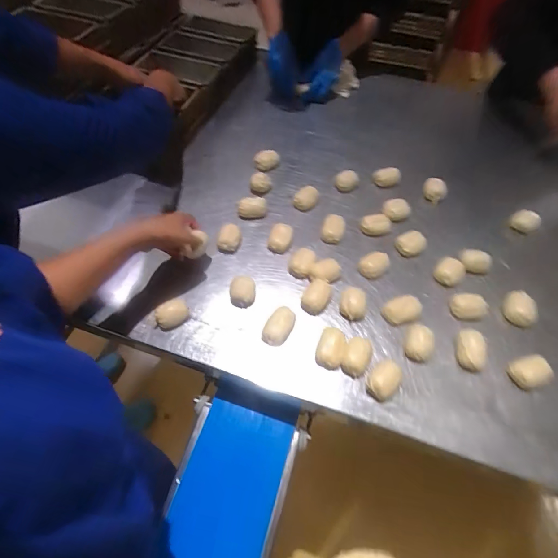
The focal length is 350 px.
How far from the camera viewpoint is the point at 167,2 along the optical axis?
924 millimetres

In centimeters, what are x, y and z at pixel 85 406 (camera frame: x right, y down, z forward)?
(-14.7, 9.7, 26.8)

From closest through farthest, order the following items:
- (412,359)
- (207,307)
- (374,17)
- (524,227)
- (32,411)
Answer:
(32,411), (412,359), (207,307), (524,227), (374,17)

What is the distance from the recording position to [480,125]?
3.827ft

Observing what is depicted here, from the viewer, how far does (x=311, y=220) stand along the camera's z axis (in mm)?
747

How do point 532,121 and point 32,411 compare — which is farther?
point 532,121

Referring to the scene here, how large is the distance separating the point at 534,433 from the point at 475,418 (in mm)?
77

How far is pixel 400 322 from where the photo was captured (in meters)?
0.596

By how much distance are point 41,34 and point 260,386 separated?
0.769 meters

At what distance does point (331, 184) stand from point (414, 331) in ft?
1.271

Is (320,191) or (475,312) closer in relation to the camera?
(475,312)

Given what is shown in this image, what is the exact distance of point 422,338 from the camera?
1.867 feet

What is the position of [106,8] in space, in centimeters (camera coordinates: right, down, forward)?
(-49.5, -77.3, 100.3)

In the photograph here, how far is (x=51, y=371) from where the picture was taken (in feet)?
0.822

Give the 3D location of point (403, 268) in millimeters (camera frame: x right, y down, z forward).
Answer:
(247, -20, 692)

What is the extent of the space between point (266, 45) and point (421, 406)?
112.5 centimetres

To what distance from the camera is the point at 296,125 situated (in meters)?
0.940

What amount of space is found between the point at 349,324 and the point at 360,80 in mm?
795

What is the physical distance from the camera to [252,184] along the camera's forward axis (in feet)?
2.571

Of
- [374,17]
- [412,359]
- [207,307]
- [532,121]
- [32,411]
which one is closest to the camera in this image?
[32,411]

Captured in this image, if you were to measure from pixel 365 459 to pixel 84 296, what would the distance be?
0.888 meters

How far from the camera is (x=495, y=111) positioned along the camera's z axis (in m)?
1.171
